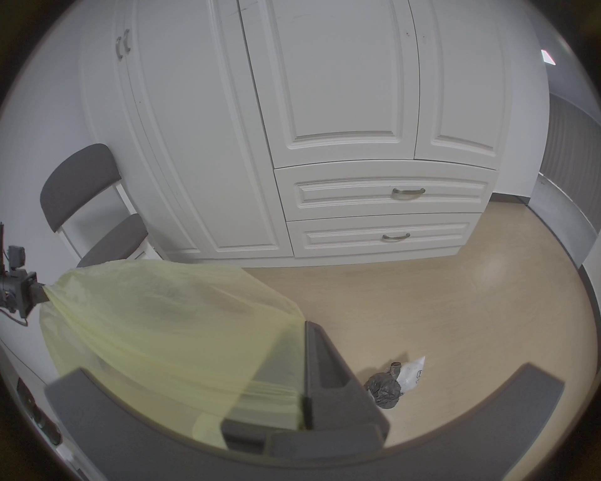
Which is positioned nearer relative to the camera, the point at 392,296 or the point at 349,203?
the point at 349,203

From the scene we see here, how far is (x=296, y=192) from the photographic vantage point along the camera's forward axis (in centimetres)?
47.1

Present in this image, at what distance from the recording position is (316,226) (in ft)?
1.816

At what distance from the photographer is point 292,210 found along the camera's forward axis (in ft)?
1.691

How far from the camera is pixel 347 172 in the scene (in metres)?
0.413

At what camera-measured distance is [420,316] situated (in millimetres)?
467

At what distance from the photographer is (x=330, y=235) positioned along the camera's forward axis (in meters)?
0.578

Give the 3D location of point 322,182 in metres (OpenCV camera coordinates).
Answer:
(0.064, -0.166, 0.443)

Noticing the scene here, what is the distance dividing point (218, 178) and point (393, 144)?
0.515 metres

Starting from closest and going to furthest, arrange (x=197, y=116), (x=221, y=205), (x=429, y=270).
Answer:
(x=197, y=116), (x=221, y=205), (x=429, y=270)

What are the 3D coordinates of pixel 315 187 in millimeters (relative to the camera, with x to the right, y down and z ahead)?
(46, -156, 456)

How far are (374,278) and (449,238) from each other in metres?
0.374

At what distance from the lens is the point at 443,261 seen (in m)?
0.607

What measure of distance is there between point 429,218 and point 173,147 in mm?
888

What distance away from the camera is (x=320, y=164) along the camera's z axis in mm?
406

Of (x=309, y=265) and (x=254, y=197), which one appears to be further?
(x=309, y=265)

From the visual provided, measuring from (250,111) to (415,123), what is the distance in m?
0.419

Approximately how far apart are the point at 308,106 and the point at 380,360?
0.723 meters

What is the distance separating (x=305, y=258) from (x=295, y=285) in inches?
4.70

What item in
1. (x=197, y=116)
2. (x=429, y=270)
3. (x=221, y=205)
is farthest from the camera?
(x=429, y=270)

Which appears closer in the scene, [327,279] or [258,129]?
[258,129]

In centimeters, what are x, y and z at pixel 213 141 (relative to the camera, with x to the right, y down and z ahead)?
(-23.8, -27.7, 37.3)

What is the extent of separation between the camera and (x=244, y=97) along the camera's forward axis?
0.298 meters
